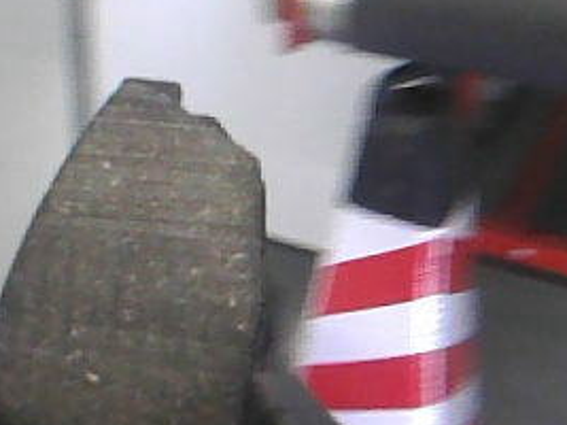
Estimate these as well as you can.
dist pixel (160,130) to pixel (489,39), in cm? My estimate is 78.7cm.
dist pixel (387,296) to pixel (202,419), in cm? My estimate is 74.3cm.
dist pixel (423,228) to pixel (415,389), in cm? My estimate is 13.7cm.
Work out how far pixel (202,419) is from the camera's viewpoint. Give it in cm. About 9.7cm from the camera.
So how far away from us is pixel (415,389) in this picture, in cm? Close to 85.6cm.
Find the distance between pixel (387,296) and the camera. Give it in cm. Roughly 83.3cm.
